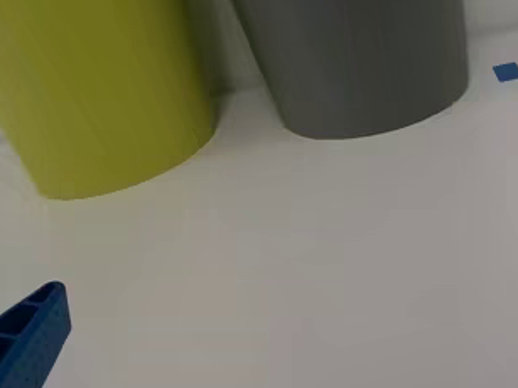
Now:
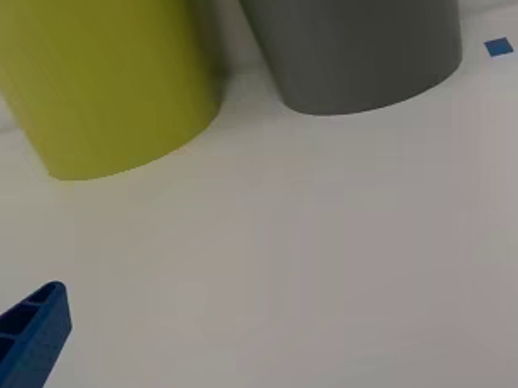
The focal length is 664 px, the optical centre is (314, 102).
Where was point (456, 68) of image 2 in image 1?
[463, 93]
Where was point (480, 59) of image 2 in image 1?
[488, 84]
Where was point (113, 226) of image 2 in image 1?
[101, 251]
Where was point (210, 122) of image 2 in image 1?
[206, 141]
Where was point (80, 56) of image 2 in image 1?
[72, 71]
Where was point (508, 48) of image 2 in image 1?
out of view
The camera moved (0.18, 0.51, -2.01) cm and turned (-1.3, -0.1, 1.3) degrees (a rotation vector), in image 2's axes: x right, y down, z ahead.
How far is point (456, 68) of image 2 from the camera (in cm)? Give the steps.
In image 1: (463, 93)
Lens distortion: small
With the camera's turn undone = (463, 93) rotated by (1.3, 0.1, -1.3) degrees = (464, 75)
Shift in x = 464 - 456 = 8 px, too small to triangulate
Depth: about 53.0 cm
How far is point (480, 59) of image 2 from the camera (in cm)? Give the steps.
In image 1: (488, 84)
Lens distortion: small
With the camera's turn undone = (488, 84) rotated by (1.3, 0.1, -1.3) degrees = (489, 65)
Shift in x = 489 - 480 = 9 px, too small to triangulate
Depth: about 53.7 cm
